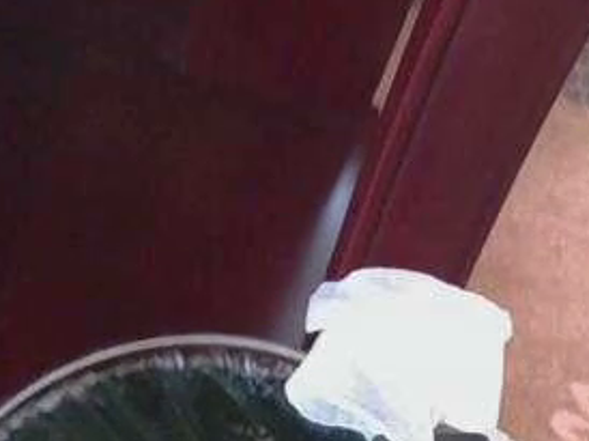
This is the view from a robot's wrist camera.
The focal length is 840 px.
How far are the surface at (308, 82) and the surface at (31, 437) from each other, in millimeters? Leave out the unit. 503
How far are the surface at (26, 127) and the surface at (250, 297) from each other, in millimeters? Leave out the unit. 230
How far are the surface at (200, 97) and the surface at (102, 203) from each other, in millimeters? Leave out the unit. 159
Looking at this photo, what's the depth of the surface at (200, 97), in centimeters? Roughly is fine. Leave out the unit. 77
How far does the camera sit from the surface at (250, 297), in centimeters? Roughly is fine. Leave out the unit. 63
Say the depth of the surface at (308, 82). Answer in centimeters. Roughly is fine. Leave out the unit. 78
